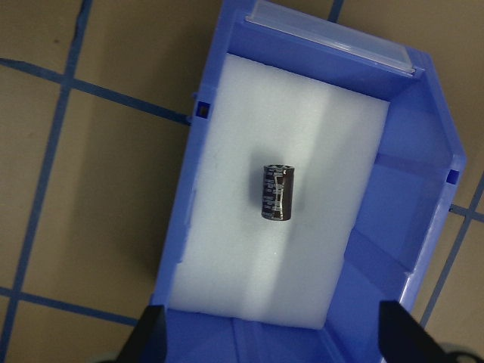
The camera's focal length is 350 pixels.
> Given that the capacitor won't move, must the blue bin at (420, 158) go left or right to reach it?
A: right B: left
B: left
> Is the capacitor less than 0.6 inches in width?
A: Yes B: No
B: No
